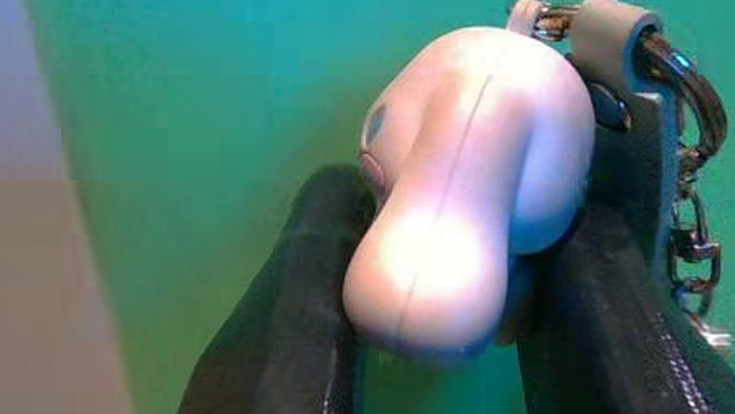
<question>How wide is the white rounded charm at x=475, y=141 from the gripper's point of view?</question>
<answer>2.4 cm</answer>
